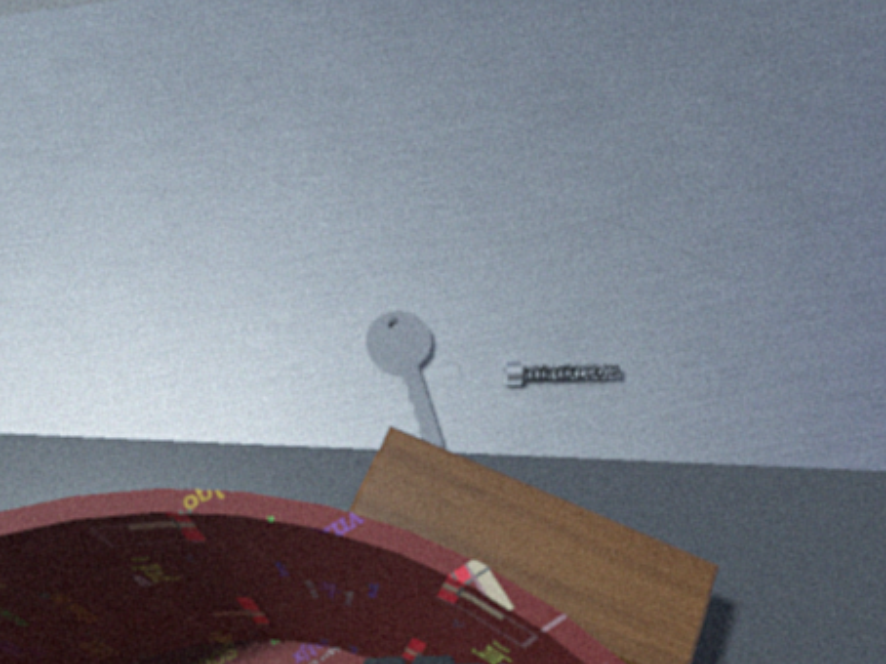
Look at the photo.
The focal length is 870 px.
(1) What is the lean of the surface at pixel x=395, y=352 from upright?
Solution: 90°.
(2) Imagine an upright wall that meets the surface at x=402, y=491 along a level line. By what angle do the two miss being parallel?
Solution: 90°.
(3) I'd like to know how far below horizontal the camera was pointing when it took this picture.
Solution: 63°.
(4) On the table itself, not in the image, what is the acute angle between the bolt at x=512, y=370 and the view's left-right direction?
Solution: 2°.
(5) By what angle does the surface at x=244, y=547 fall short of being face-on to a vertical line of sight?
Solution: 86°.
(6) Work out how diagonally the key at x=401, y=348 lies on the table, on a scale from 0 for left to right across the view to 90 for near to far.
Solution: 82°.
